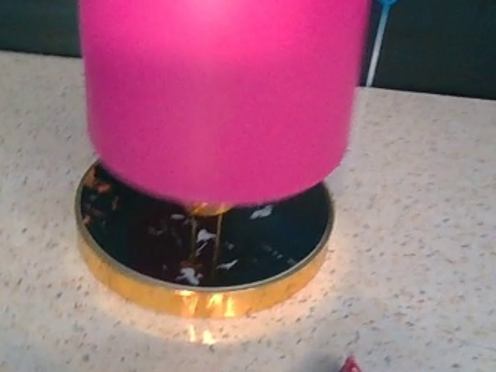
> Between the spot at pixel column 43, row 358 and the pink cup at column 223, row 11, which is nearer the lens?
the pink cup at column 223, row 11
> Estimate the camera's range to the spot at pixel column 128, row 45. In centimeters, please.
14.0 centimeters
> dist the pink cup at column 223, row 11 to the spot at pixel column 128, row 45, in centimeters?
2.5 centimeters
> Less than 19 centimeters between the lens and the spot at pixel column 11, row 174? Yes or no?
no
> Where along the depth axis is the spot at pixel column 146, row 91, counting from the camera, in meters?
0.145 meters
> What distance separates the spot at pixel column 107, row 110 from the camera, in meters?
0.156 meters
